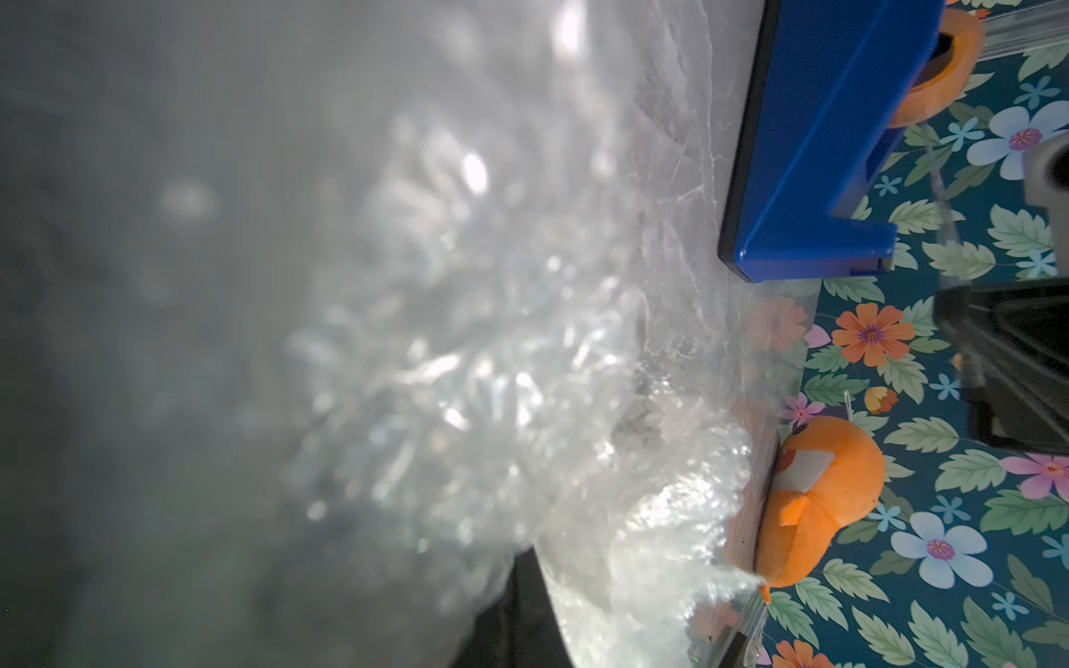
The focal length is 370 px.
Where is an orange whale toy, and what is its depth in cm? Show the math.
Location: (829, 465)
Endpoints: (757, 547), (868, 435)
Span in the image = √((868 − 757)² + (547 − 435)²) = 158 px
Actual span ≈ 17.8 cm
Distance from the camera = focal length × actual span / span in the image = 370 × 17.8 / 158 = 41.7 cm
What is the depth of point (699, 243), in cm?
17.8
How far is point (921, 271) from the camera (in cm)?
51.9
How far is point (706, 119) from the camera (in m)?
0.16
